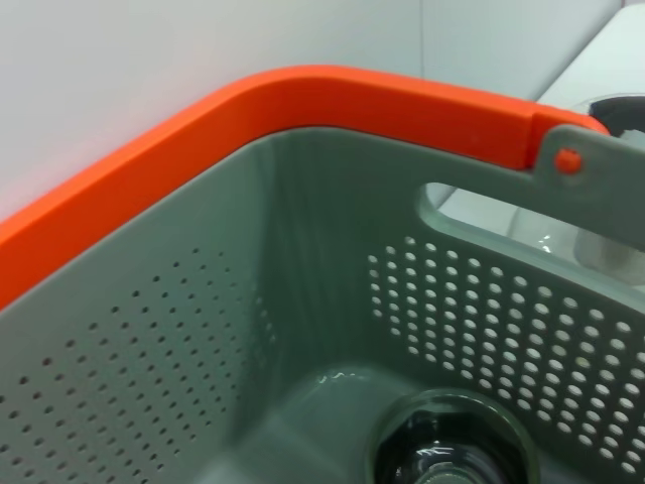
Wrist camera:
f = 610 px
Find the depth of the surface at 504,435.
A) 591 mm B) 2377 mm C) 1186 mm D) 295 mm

D)

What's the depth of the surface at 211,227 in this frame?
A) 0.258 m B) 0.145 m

A)

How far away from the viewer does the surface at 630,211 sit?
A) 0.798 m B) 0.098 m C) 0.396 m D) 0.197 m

D)

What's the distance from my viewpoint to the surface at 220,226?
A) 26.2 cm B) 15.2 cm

A)

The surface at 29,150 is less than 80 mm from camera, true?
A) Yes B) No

B)

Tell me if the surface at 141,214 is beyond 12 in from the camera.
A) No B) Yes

A)

